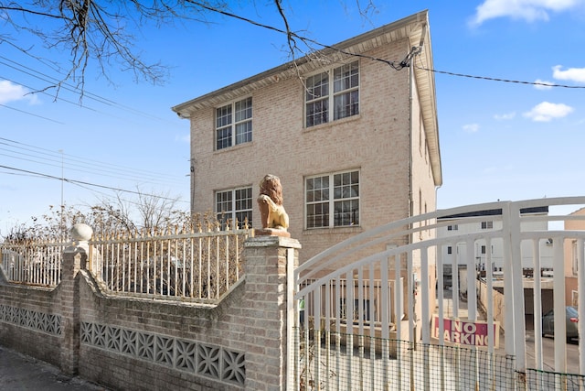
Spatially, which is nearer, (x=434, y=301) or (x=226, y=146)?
(x=434, y=301)

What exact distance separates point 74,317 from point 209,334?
3109 millimetres

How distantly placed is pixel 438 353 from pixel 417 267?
6.54 m

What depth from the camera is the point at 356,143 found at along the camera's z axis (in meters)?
10.2

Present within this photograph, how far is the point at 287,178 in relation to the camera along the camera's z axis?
11.4 metres

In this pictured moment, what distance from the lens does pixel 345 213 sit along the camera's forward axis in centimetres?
1039

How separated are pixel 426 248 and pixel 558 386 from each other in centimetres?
134

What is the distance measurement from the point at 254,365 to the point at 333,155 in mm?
7358

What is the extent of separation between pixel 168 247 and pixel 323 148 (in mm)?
6570

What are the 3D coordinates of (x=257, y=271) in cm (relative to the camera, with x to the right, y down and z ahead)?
(-37, 79, 397)

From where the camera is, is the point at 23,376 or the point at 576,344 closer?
the point at 576,344

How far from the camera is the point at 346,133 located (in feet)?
34.0

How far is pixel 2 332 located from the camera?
8234mm

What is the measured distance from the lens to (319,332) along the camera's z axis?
376cm

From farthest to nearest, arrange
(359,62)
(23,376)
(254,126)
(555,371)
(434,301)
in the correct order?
(254,126) > (359,62) > (434,301) > (23,376) > (555,371)

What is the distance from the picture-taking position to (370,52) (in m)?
10.1

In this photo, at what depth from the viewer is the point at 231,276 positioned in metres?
4.63

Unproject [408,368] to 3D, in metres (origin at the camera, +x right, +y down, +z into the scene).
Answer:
(1.06, 1.59, 3.50)

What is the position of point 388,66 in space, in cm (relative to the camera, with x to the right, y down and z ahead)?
(246, -328, 973)

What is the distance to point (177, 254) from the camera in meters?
4.91

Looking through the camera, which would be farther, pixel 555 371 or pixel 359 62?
pixel 359 62

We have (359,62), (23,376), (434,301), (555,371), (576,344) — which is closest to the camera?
(555,371)

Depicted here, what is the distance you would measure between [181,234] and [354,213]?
20.3 feet
